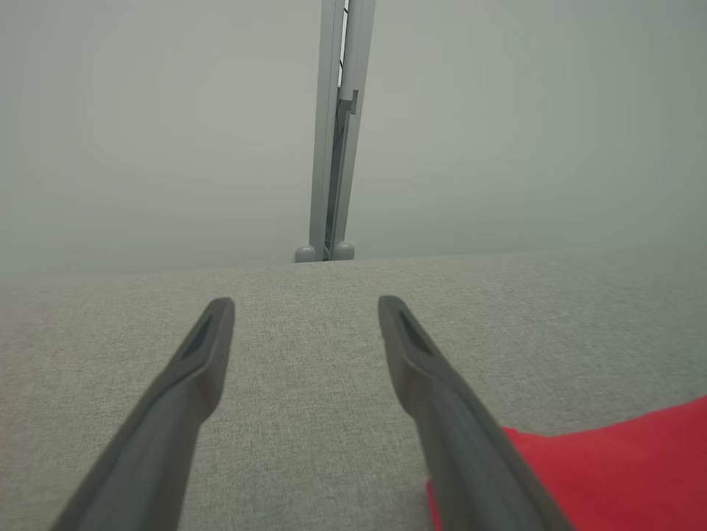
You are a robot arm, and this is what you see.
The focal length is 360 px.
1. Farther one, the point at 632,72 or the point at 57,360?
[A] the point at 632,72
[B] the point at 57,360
A
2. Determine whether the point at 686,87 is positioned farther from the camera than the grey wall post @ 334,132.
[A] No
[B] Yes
B
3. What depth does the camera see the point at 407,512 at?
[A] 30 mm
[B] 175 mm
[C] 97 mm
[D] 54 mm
B
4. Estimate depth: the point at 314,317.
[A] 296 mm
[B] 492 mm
A
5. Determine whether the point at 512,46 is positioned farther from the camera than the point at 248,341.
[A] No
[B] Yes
B
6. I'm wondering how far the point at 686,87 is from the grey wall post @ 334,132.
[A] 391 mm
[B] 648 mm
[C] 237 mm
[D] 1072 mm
B
